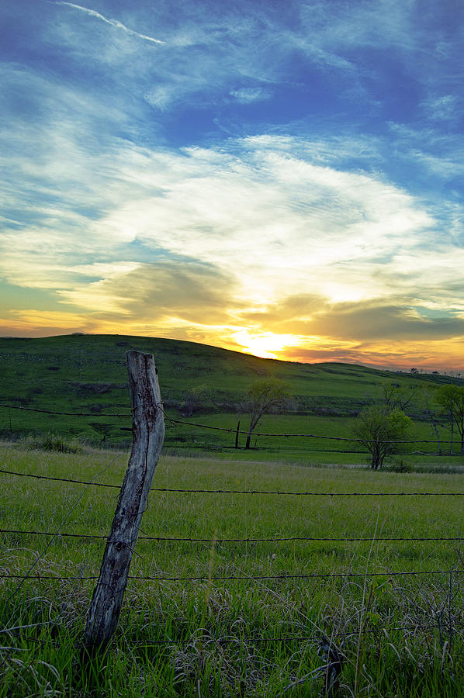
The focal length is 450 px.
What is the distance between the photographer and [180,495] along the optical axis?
1251 centimetres

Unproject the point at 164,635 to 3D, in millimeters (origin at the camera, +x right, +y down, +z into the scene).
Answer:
(-608, 2566, 3998)

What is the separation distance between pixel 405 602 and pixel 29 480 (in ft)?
35.7

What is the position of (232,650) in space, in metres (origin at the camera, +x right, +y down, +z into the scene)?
(0.00, 2.64, 3.92)

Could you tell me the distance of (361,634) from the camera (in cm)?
361

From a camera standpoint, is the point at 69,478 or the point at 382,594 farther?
the point at 69,478

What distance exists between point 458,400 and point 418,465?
33.8 metres

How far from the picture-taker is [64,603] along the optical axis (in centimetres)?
420

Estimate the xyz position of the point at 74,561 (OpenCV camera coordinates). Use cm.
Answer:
(-209, 283, 594)

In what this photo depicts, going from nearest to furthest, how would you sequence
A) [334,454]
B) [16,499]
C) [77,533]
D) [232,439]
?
[77,533] < [16,499] < [334,454] < [232,439]

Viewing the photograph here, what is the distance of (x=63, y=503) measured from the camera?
9.73 meters

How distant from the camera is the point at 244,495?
13383 millimetres

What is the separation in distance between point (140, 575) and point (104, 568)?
6.01ft

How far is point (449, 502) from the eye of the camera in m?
16.1

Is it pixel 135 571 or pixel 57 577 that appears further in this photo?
pixel 135 571

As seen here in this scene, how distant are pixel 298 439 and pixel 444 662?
76.5m

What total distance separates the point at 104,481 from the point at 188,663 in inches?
429

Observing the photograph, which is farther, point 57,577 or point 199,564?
point 199,564

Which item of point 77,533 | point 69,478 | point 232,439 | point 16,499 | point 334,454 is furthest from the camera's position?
point 232,439

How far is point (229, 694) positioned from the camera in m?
3.38

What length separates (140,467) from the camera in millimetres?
3959

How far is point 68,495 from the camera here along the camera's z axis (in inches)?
421

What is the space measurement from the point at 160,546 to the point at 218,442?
68.2m
